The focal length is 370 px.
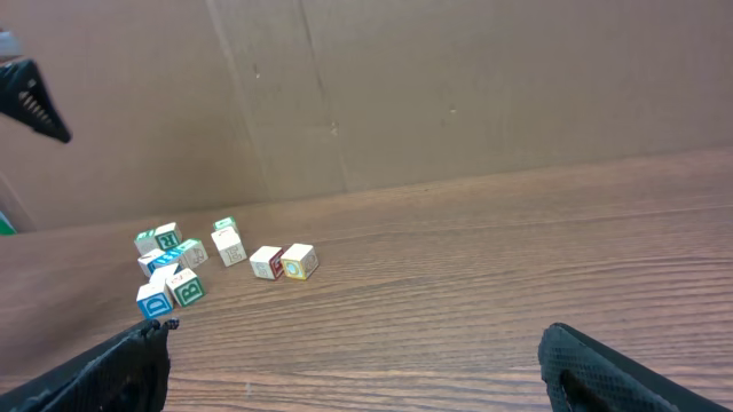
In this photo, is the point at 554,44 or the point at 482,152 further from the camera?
the point at 482,152

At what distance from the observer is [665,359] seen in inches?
10.29

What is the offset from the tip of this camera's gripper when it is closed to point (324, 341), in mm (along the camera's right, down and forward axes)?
(-36, 93, 251)

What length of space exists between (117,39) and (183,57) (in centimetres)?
12.2

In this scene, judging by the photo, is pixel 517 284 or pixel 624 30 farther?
pixel 624 30

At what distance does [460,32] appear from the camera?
1.693ft

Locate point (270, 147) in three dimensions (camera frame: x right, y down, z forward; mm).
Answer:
(-161, -100, 648)

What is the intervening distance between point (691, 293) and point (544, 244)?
128 mm

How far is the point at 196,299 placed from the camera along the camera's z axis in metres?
0.449

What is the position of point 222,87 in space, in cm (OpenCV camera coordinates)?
(-23.3, -19.4, 61.4)

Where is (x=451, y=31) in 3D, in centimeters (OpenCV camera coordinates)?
(12.4, -24.2, 51.7)

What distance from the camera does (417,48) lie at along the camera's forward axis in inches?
21.04

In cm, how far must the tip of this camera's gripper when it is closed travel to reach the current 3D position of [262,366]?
27.9

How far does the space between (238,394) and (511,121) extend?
1.645 feet

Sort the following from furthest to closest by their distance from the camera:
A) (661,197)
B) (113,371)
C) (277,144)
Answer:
(277,144) → (661,197) → (113,371)

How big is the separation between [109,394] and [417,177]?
0.581 m

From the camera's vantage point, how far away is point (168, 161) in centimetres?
70.8

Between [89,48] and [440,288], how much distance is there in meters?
0.700

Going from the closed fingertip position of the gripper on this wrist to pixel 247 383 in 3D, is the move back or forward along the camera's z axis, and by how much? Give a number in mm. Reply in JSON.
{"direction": "forward", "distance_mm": 224}

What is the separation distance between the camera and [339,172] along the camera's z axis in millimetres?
646

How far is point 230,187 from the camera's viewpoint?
2.311 feet

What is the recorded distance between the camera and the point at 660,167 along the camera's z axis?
0.507 metres

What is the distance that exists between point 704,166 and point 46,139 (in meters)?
1.130

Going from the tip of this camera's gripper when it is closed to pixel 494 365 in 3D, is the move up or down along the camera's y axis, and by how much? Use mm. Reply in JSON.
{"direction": "down", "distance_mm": 90}

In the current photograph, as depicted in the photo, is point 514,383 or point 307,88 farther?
point 307,88

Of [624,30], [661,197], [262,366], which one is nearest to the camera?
[262,366]

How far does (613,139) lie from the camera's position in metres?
0.547
